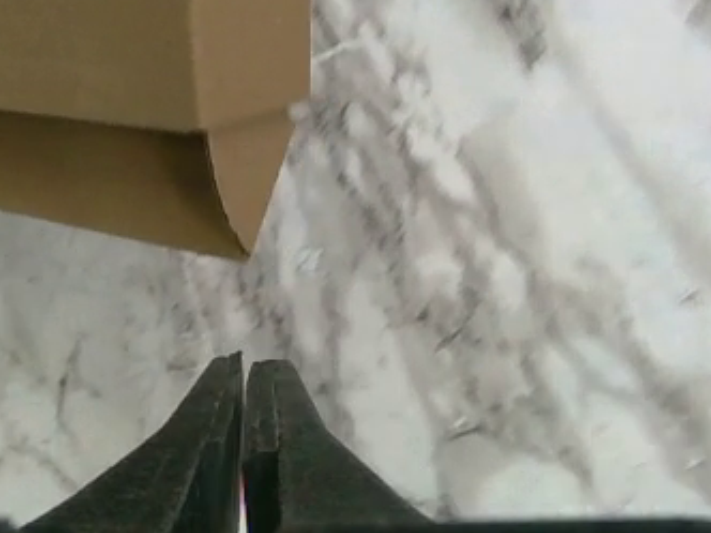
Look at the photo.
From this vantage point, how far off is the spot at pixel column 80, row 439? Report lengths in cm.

24.8 cm

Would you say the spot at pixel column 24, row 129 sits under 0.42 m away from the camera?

yes

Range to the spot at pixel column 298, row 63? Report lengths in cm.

14.9 cm

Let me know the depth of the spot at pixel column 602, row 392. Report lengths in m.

0.301 m

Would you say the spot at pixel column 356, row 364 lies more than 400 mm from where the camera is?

no

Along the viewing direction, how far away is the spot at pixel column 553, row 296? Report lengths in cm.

30.5 cm

